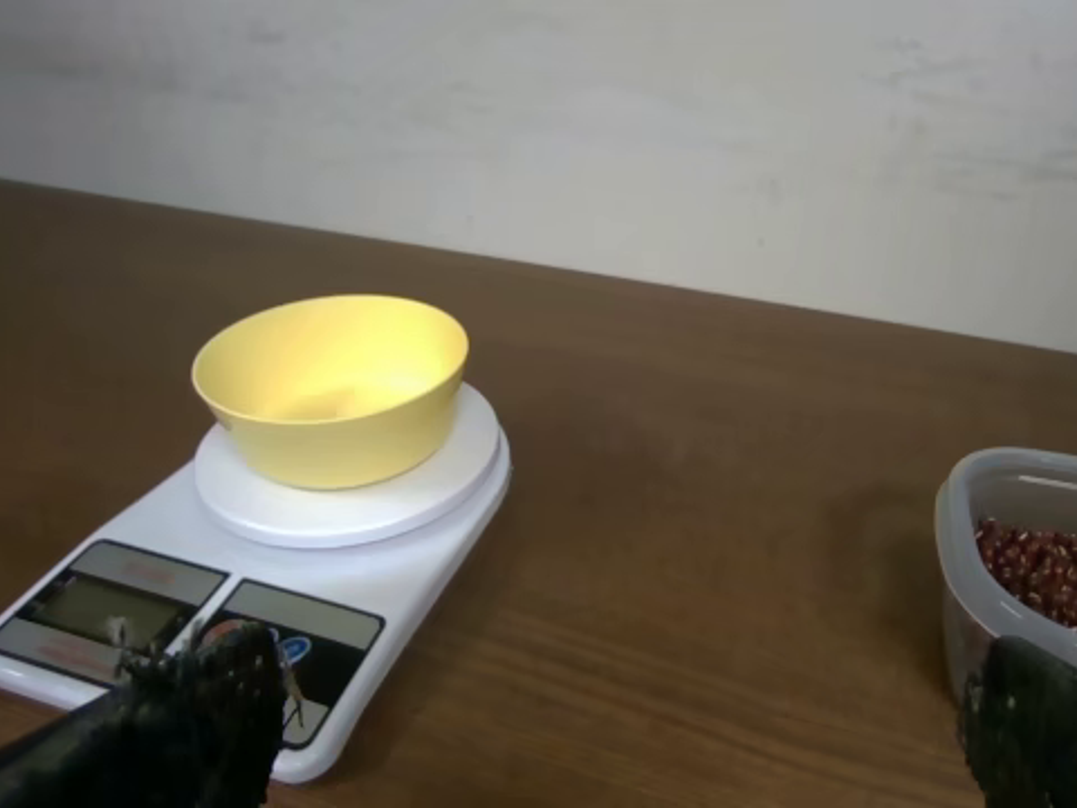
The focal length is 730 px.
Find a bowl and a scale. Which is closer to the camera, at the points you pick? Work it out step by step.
Bowl: pixel (330, 373), depth ≈ 38.5 cm
Scale: pixel (315, 562), depth ≈ 30.7 cm
Compare the depths: 30.7 < 38.5
Closer: scale
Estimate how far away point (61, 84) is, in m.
0.710
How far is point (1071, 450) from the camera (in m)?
0.456
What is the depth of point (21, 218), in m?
0.694
